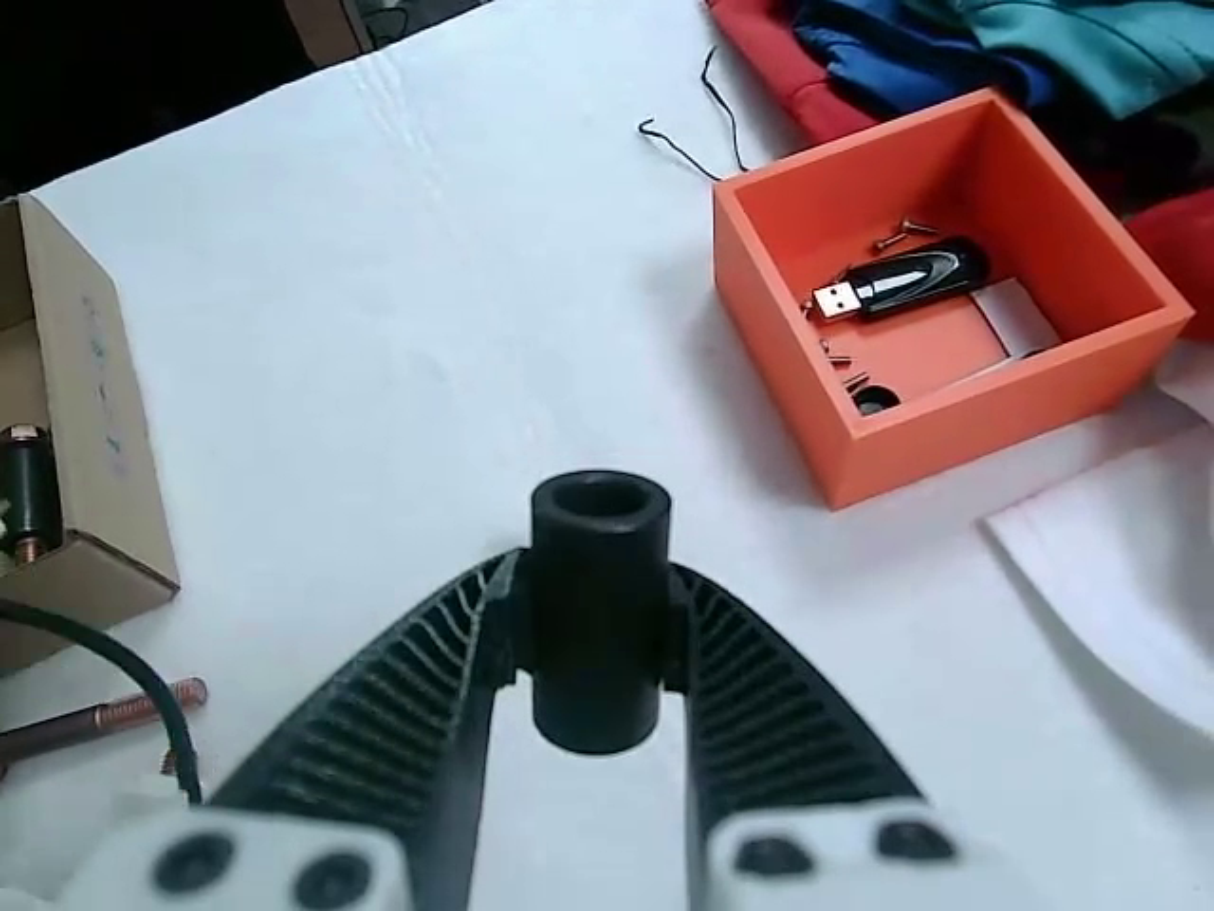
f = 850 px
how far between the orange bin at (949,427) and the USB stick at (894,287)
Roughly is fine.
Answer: 0.07 meters
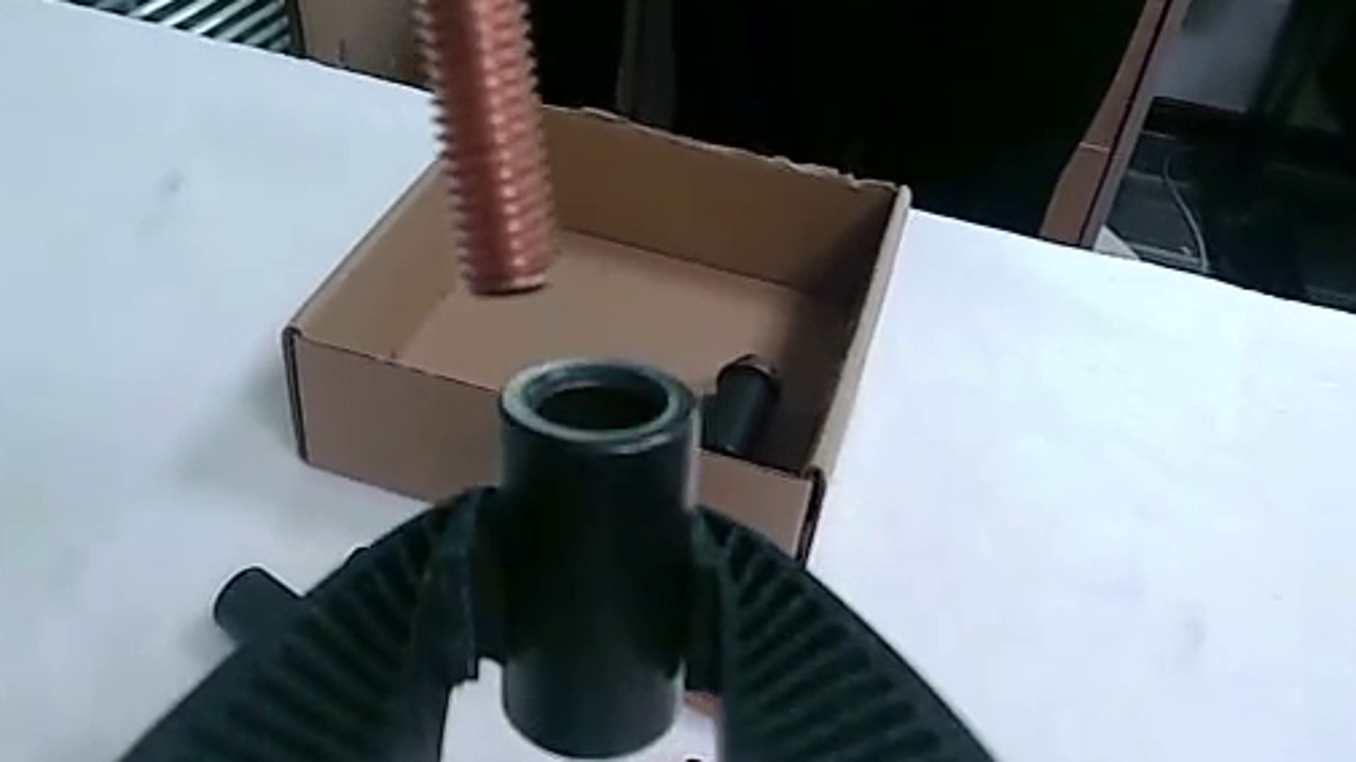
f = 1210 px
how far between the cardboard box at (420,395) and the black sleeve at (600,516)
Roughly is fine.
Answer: 0.21 meters
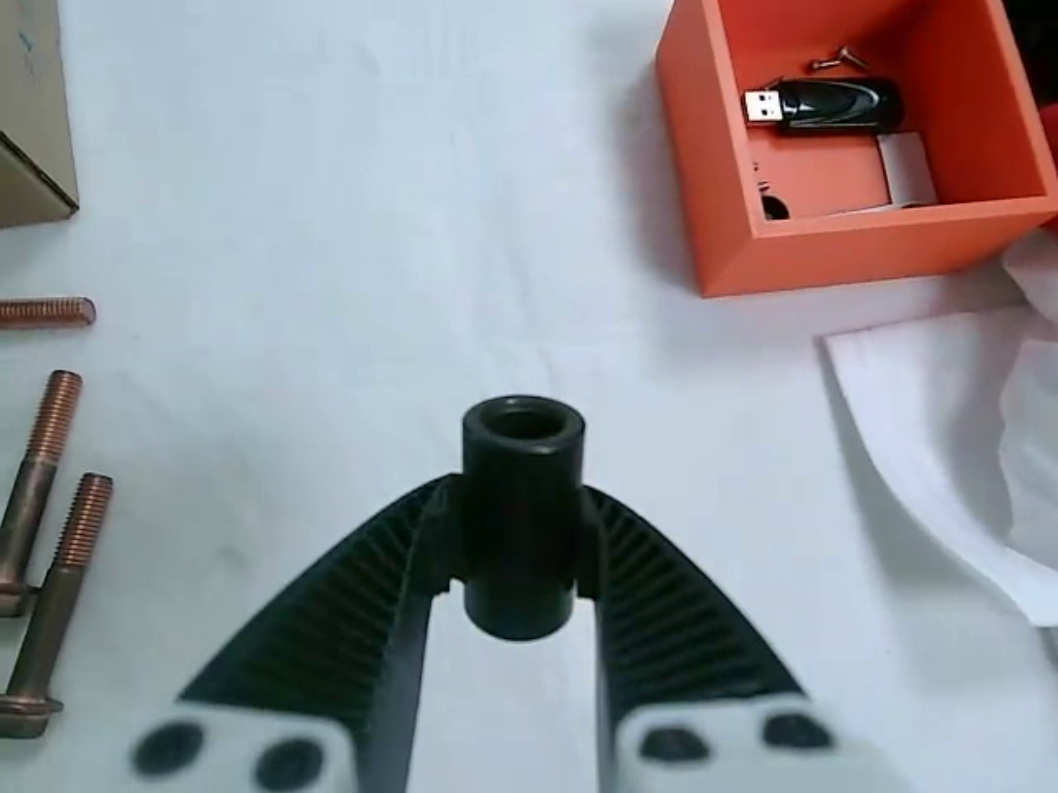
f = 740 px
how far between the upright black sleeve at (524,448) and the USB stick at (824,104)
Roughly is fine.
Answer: 0.22 meters
